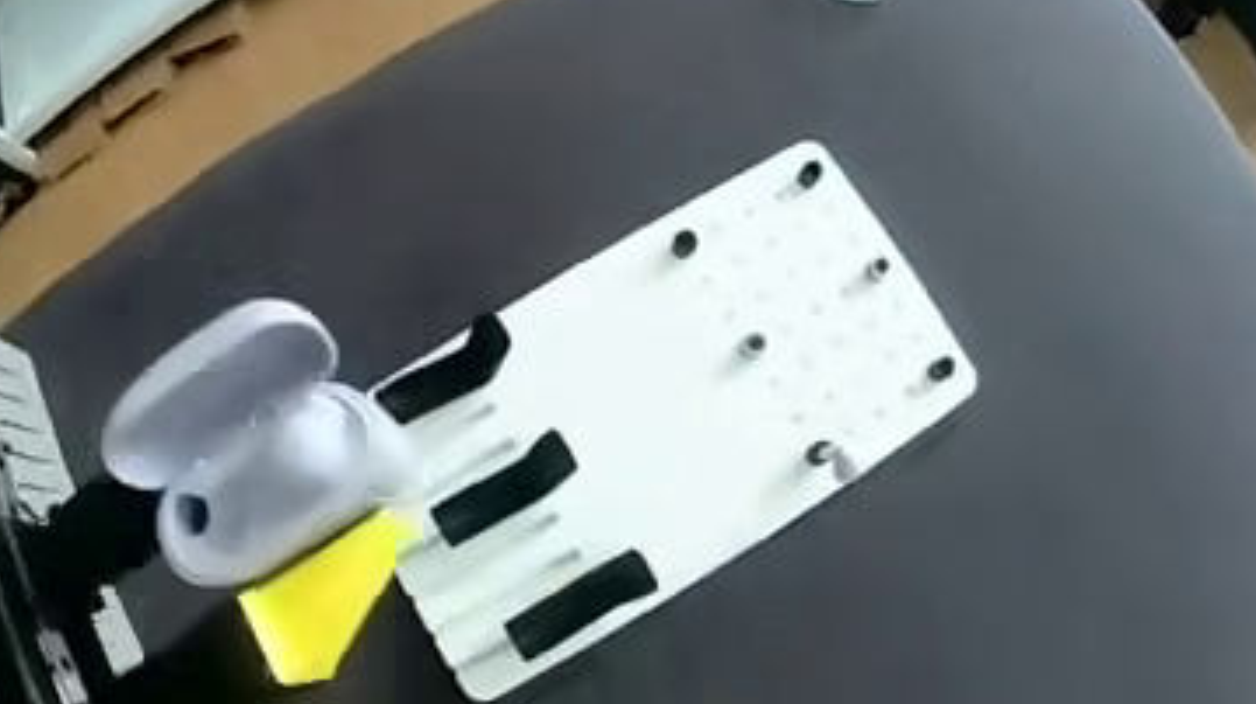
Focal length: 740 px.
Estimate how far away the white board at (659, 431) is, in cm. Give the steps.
True size ≈ 15.7 cm
Edges: (561, 274), (735, 554)
Apparent size = √((735 - 561)² + (554 - 274)²) = 330 px
Depth = focal length · true size / apparent size = 740 · 15.7 / 330 = 35.2 cm
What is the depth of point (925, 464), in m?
0.335
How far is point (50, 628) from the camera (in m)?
0.146
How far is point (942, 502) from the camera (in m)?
0.332
